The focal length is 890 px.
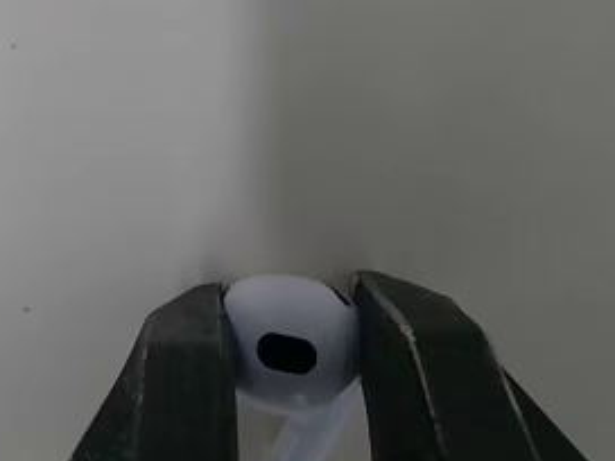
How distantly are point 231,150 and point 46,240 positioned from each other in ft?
0.076

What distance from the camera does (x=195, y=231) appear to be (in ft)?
0.321

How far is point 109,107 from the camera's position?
9.1cm

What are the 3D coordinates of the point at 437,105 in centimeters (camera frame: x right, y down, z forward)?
(1.3, -1.3, 9.4)

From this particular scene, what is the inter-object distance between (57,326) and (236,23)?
1.59 inches

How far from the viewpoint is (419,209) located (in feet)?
0.325

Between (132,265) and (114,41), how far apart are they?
0.025 m

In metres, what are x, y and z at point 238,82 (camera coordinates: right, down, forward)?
(-0.007, -0.015, 0.092)

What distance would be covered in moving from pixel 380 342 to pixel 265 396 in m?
0.014

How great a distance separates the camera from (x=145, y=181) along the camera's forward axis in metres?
0.095

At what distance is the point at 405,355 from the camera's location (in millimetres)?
79

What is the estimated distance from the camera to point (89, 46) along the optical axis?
0.088 meters

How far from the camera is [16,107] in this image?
0.295 ft

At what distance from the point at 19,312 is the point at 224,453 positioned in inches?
1.64

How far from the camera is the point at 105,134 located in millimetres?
92

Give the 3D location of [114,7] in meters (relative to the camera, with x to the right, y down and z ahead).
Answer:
(-0.020, -0.022, 0.087)

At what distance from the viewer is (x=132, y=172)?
94 mm

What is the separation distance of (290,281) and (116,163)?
0.023 m
